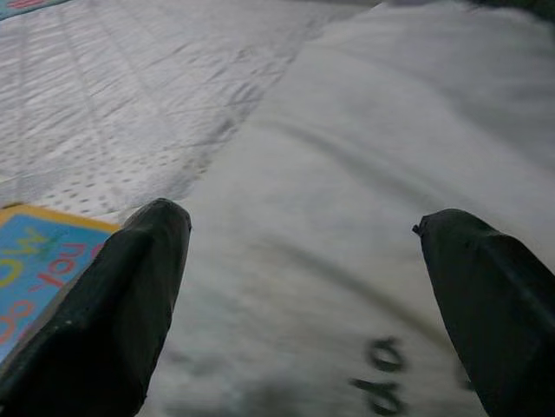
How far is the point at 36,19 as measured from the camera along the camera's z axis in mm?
1006

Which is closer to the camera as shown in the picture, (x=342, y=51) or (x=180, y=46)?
(x=342, y=51)

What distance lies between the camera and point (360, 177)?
7.37 inches

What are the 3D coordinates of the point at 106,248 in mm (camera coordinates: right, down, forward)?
(-35, 9, 70)

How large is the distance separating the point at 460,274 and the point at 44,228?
0.39 meters

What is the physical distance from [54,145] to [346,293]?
485 mm

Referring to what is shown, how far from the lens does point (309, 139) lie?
0.22 meters

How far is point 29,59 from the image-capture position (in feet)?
2.44

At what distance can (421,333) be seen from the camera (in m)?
0.15

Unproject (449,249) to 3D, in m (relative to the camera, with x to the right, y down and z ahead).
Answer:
(0.042, 0.011, 0.086)

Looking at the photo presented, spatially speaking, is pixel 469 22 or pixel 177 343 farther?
pixel 469 22

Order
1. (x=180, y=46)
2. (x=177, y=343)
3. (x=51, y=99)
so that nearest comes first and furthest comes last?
(x=177, y=343)
(x=51, y=99)
(x=180, y=46)

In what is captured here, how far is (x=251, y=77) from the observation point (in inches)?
27.03

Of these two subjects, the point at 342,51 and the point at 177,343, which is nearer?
the point at 177,343

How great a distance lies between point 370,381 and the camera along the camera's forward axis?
15.2cm

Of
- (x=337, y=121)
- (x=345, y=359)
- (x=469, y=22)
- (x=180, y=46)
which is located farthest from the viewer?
(x=180, y=46)

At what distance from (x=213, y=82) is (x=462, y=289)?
659 mm

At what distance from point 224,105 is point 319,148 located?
0.42 m

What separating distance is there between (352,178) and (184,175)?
11.96 inches

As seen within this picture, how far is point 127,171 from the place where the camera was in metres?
0.44

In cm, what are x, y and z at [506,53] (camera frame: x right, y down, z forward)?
(17.6, -11.8, 27.4)

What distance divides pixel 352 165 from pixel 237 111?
42.1cm

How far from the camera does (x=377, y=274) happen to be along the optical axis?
0.16 meters
